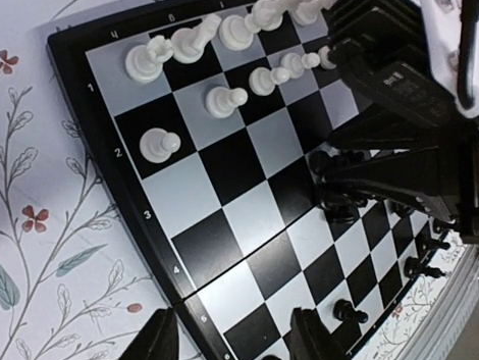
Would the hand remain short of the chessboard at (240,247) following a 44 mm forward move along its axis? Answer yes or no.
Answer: Yes
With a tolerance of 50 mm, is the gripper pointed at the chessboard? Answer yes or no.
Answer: Yes
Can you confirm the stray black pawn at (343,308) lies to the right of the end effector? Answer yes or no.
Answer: Yes
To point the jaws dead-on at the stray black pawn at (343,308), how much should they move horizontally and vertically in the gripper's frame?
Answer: Right: 76 mm, down: 107 mm
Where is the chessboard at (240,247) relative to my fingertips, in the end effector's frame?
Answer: Right: 3 mm, down: 38 mm, forward: 78 mm
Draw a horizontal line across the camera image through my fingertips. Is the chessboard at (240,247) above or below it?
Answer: Above
